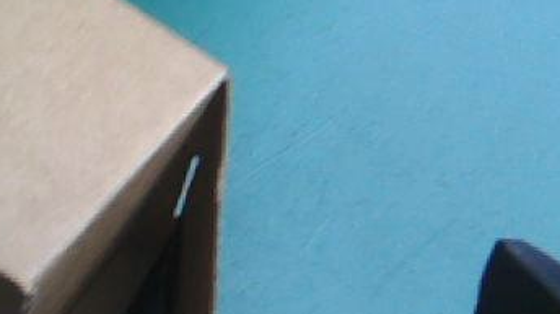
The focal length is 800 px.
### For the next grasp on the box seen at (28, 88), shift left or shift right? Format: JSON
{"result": "left"}

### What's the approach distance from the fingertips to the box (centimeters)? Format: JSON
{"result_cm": 12.6}

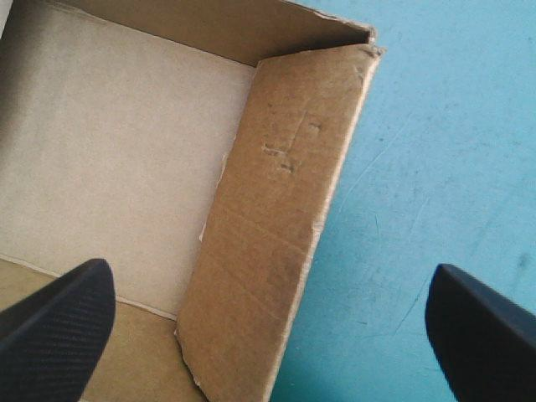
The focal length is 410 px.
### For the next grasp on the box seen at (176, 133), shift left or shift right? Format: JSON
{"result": "left"}

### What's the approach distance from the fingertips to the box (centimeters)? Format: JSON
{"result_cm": 17.1}

